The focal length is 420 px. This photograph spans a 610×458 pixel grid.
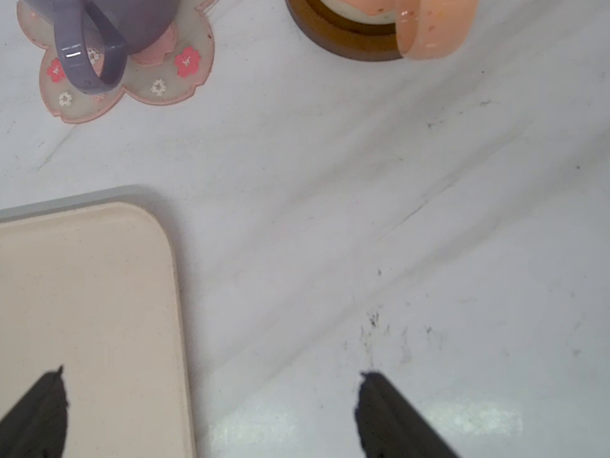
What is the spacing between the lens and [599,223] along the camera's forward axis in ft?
0.76

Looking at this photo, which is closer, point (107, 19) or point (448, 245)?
point (107, 19)

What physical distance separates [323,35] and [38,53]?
0.624 ft

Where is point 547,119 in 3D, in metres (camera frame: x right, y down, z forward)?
(0.115, -0.053, 0.235)

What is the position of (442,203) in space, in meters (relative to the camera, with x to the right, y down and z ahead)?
(0.065, -0.014, 0.233)

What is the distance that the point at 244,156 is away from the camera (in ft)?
0.78

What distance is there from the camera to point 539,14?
23.8cm

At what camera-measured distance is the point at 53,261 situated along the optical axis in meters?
0.23

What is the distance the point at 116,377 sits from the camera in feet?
0.75

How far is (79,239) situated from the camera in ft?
0.77

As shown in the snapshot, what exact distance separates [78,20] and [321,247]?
0.16m

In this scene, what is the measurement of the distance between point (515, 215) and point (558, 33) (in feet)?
0.30

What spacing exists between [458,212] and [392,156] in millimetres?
40

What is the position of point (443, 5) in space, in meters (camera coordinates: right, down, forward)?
(0.045, -0.070, 0.146)

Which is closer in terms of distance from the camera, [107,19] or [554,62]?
[107,19]

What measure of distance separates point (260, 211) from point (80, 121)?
127 millimetres

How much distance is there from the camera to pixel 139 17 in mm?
208

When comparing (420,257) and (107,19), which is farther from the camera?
(420,257)

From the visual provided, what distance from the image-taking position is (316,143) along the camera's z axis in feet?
0.78

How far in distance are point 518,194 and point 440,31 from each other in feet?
0.35

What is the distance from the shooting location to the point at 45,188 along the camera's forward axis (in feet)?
0.78
